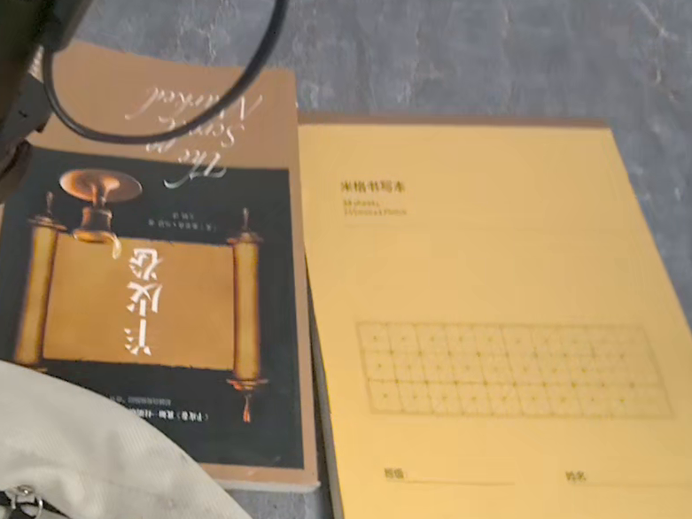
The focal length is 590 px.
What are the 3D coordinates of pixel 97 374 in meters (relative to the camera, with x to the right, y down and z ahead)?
(-0.101, 0.043, 0.223)

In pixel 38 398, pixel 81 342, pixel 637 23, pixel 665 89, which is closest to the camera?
pixel 38 398

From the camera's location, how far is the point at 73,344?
227 mm

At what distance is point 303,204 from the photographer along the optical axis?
31.7 cm

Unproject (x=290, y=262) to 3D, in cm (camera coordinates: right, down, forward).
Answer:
(-2.8, 0.2, 28.3)

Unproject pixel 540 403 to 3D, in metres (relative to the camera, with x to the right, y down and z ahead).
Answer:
(0.080, 0.061, 0.293)

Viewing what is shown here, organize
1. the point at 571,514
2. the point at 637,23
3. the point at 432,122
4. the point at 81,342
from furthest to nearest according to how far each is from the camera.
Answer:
the point at 637,23, the point at 432,122, the point at 571,514, the point at 81,342

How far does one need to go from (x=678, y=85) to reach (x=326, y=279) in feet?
0.857

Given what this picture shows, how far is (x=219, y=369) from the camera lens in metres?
0.244

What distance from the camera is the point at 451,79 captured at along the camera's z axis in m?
0.395

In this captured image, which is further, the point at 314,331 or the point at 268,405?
the point at 314,331

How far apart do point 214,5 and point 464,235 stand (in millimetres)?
199

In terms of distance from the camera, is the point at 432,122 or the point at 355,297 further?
the point at 432,122

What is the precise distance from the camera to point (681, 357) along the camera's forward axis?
12.93 inches

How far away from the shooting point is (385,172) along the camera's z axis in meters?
0.341

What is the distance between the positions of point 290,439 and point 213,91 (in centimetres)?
17.9

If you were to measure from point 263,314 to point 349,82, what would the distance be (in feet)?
0.535

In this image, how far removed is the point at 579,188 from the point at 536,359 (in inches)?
4.12

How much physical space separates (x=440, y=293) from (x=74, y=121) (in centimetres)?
19.3

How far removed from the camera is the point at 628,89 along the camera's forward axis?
426 millimetres

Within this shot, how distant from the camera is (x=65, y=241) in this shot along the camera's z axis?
9.80 inches

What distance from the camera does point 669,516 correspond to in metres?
0.283

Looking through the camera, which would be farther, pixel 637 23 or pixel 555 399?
pixel 637 23
